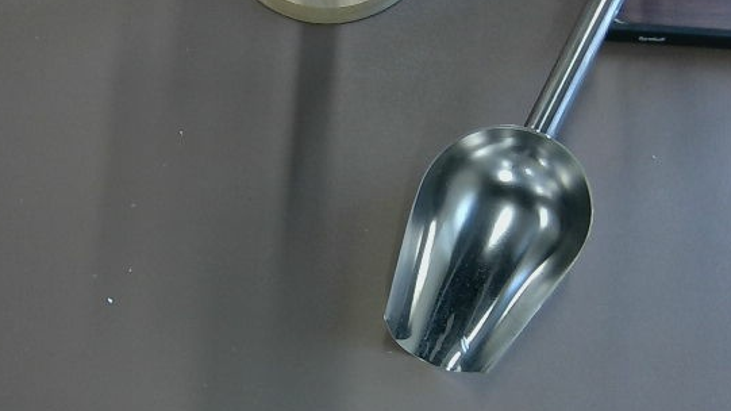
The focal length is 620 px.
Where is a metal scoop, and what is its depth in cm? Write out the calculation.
Location: (499, 222)
Opposite edges: (471, 134), (590, 223)
Apparent size = √((590 − 471)² + (223 − 134)²) = 149 px
Real size ≈ 8.3 cm
Distance = focal length × real size ÷ apparent size = 620 × 8.3 ÷ 149 = 34.5 cm
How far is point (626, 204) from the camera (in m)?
0.390
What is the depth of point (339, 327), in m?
0.395
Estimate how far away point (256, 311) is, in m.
0.400
